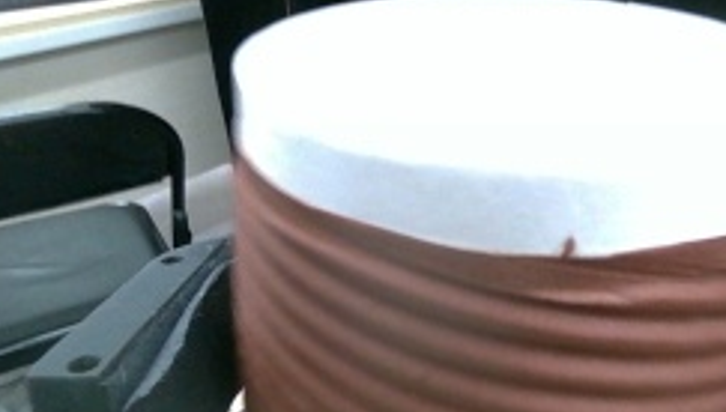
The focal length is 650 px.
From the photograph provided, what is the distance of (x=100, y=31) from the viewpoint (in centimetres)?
153.4

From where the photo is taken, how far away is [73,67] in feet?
5.022

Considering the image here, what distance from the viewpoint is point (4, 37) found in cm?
140.2

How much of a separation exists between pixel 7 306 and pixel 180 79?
0.843 m

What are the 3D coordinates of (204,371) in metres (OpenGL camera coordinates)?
(-0.020, -0.021, -0.083)

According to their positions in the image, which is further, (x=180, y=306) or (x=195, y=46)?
(x=195, y=46)

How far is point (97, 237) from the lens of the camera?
1255mm

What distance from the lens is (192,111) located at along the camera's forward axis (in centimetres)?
181.8

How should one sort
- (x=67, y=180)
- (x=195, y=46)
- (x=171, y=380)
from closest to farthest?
1. (x=171, y=380)
2. (x=67, y=180)
3. (x=195, y=46)

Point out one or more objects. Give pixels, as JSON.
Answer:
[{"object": "cup", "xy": [524, 320]}]

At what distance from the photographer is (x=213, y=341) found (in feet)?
0.282

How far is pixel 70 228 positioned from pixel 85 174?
0.340m

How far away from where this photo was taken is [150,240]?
1.251 meters

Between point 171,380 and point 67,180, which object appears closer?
point 171,380

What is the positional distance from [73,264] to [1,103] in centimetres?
47.4

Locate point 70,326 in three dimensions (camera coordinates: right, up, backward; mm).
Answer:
(-446, -187, -1036)

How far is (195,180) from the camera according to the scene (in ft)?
6.303

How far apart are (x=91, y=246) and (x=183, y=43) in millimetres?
699
